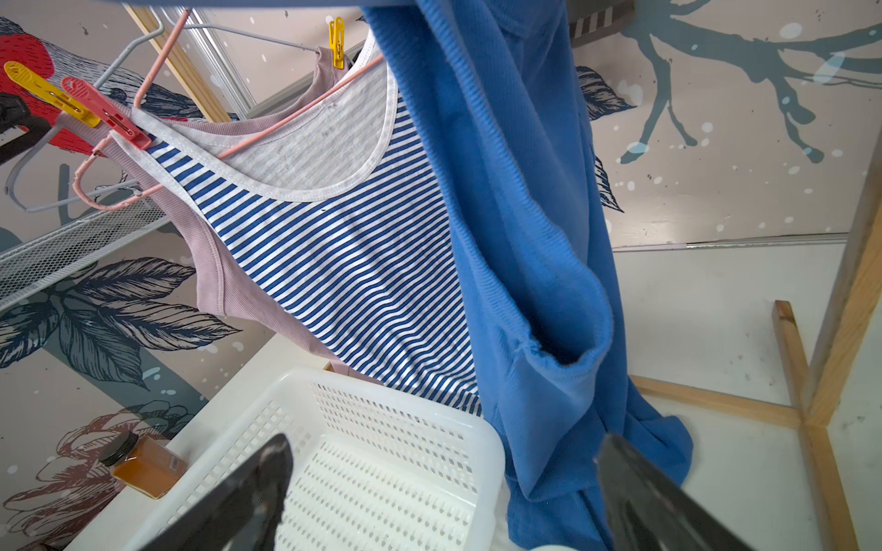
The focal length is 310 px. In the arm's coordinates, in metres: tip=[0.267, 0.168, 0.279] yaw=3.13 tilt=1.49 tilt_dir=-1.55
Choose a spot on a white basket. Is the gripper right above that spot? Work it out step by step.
White basket: pixel (405, 398)
Where the gripper would land: below the picture
Offset right in the picture ~ -0.096 m
Offset up in the picture ~ 0.159 m
Picture right, in the arm's axes = (cos(yaw), sin(yaw)) = (cos(3.13), sin(3.13)) = (-1.000, 0.012)
Picture up, in the arm's axes = (-sin(yaw), cos(yaw)) = (-0.012, -1.000)
Move = offset right * picture right + offset up * picture up = -0.096 * (-1.000, 0.012) + 0.159 * (-0.012, -1.000) = (0.094, -0.160) m
Target = tip + move = (0.267, 0.168) + (0.094, -0.160) = (0.361, 0.008) m
Length of the move = sqrt(0.094**2 + (-0.160)**2) = 0.186 m
Lined up (within 0.02 m)? 0.186 >= 0.02, so no
